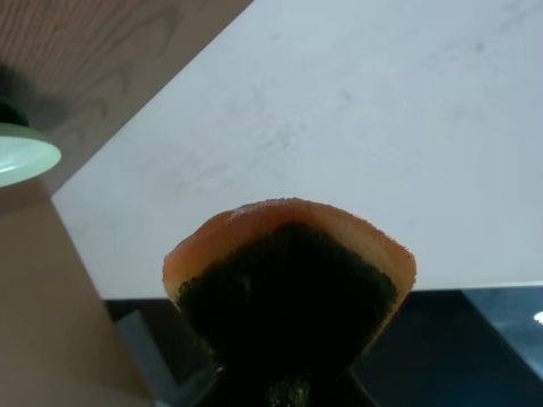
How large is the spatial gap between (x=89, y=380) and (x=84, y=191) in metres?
0.56

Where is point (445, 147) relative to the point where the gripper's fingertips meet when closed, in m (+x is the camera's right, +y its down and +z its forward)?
(0.149, -0.083, 0.220)

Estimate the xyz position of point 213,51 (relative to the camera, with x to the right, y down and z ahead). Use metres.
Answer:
(-0.072, -0.188, 0.456)

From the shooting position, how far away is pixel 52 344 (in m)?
1.03

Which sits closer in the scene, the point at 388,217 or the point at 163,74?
the point at 388,217

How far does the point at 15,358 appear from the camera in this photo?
97.1 cm

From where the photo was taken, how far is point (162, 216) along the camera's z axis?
2.339 feet

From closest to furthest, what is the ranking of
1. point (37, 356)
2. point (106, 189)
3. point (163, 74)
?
point (163, 74)
point (106, 189)
point (37, 356)

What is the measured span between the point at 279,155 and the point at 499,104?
0.24 meters

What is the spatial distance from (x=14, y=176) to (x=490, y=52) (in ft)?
1.81

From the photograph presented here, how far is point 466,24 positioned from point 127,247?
831 millimetres

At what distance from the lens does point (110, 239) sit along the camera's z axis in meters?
0.95

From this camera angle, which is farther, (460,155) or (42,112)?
(42,112)

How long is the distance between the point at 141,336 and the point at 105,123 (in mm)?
797

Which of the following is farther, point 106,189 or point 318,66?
point 106,189

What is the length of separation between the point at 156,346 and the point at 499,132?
117.5 cm

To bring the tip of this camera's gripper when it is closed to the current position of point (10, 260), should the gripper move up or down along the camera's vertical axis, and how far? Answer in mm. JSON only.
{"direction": "down", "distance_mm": 120}

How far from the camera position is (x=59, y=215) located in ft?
3.70

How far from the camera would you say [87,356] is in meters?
1.08

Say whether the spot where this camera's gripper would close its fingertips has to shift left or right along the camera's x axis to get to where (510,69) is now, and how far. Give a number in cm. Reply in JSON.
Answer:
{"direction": "right", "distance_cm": 17.5}

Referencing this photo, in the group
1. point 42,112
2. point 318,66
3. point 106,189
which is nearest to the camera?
point 318,66

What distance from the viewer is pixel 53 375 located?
3.344 feet

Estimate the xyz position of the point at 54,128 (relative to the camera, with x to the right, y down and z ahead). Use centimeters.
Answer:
(-30.3, -10.6, 52.3)

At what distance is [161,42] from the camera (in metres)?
0.40

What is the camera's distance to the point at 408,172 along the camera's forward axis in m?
0.35

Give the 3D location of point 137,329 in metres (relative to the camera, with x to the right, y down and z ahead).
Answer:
(-0.421, 0.398, 1.169)

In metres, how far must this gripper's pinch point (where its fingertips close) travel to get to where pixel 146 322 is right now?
1.20
